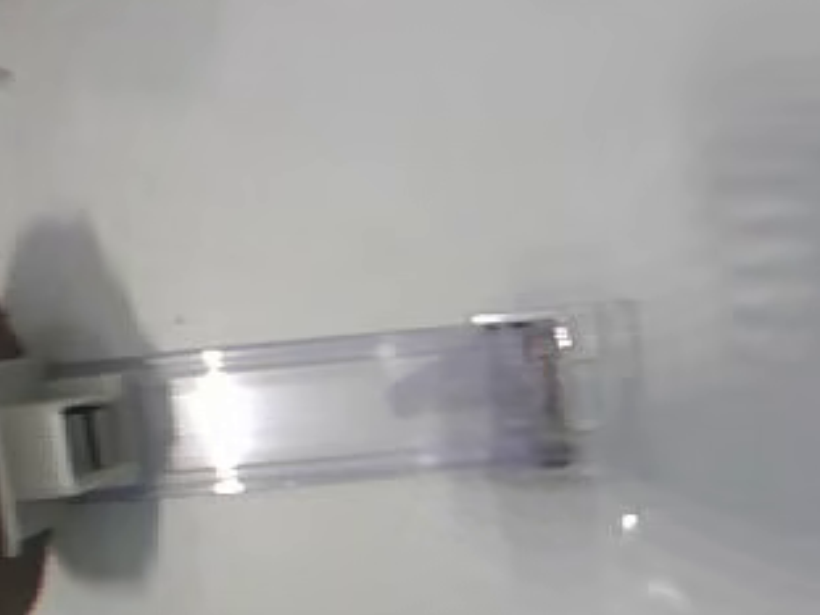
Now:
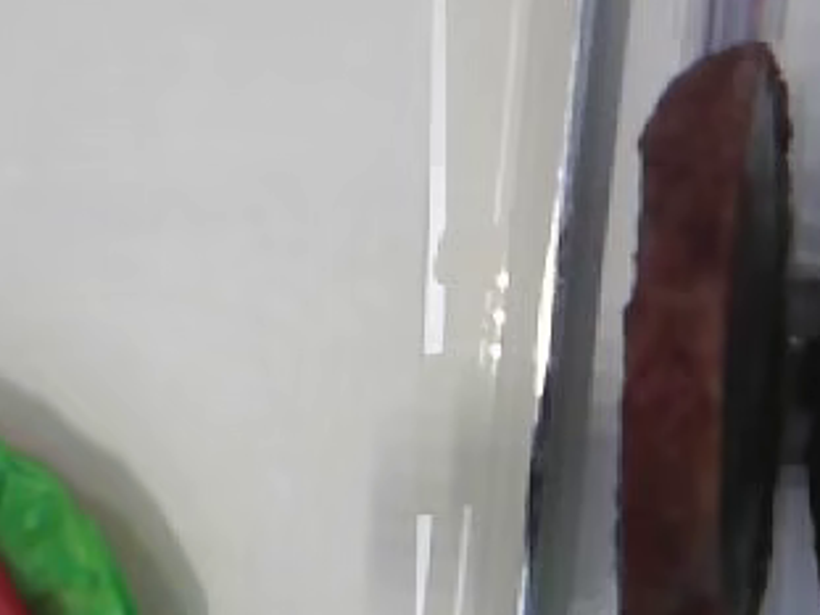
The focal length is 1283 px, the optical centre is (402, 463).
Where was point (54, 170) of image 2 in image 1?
out of view
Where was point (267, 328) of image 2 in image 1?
out of view
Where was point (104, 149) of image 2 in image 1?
out of view
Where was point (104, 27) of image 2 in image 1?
out of view
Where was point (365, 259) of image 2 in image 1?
out of view
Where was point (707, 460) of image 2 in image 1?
out of view
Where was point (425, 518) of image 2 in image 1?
out of view
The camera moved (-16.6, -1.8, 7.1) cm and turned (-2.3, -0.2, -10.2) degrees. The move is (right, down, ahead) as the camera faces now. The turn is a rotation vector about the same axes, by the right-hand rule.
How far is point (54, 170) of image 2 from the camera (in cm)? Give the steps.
In image 1: out of view, so can't triangulate
Estimated depth: about 24.7 cm
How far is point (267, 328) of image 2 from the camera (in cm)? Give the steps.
In image 1: out of view, so can't triangulate
Estimated depth: about 24.6 cm
